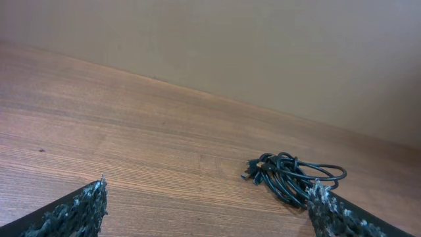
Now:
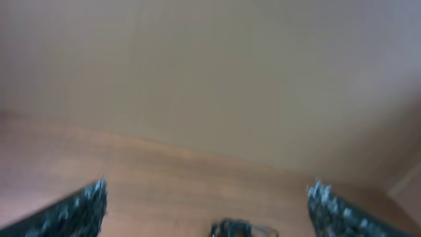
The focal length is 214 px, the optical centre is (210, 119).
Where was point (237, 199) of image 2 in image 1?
[271, 141]
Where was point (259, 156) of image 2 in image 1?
[289, 103]
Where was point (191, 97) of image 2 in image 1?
[214, 19]
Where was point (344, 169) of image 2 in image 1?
[385, 122]
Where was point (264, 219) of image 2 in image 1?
[307, 163]
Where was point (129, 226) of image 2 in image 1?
[143, 154]
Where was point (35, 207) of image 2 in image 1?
[16, 123]
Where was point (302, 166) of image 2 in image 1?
[337, 118]
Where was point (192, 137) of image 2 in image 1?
[212, 76]
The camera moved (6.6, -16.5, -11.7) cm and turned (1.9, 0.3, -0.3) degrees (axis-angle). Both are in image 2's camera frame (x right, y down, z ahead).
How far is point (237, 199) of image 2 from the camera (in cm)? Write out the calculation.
Match in image 1: (271, 141)
Lens distortion: small
With the camera's turn undone = (271, 141) rotated by (-1.9, -0.3, 0.3) degrees = (270, 148)
Parallax in y = 148 - 199 = -51 px
Pixels from centre = 148 - 119 = 29 px
Depth = (focal length × move down - pixels from centre × move ahead) / parallax = (214 × (-16.5) - 29 × (-11.7)) / (-51) = (-3531 - (-339.3)) / (-51) = -3191.7 / (-51) = 62.6 cm
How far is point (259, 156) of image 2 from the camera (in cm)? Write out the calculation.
Match in image 1: (289, 103)
Lens distortion: small
With the camera's turn undone = (289, 103) rotated by (-1.9, -0.3, 0.3) degrees = (288, 111)
Parallax in y = 111 - 156 = -45 px
Pixels from centre = 111 - 119 = -8 px
Depth = (focal length × move down - pixels from centre × move ahead) / parallax = (214 × (-16.5) - (-8) × (-11.7)) / (-45) = (-3531 - 93.6) / (-45) = -3624.6 / (-45) = 80.5 cm
